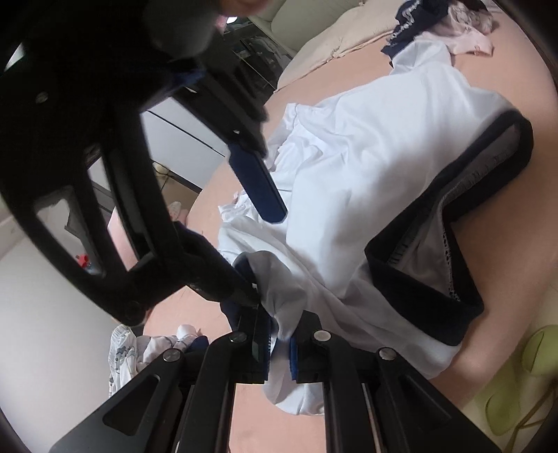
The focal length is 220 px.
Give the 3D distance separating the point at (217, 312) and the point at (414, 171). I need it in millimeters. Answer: 336
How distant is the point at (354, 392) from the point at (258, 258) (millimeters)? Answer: 88
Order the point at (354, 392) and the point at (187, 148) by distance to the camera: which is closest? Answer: point at (354, 392)
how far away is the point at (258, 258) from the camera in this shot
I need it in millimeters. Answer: 123
